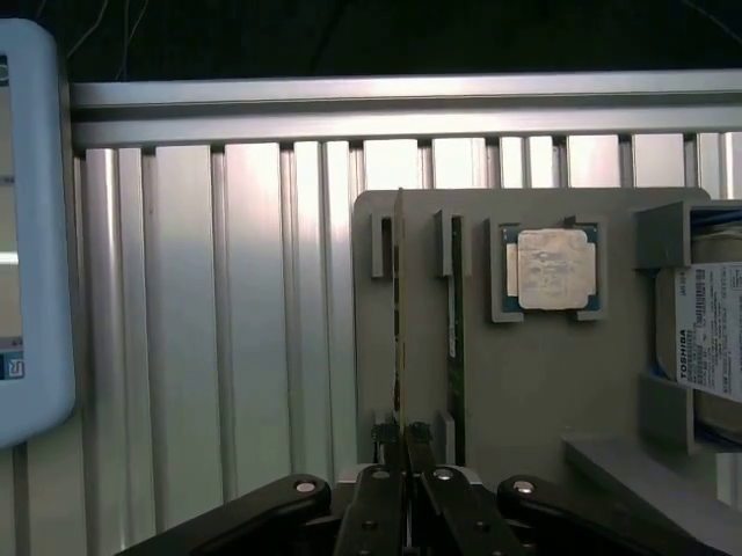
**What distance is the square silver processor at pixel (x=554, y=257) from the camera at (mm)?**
Estimated at 243 millimetres.

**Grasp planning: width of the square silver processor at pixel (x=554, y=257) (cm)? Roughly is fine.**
Best guess: 4 centimetres.

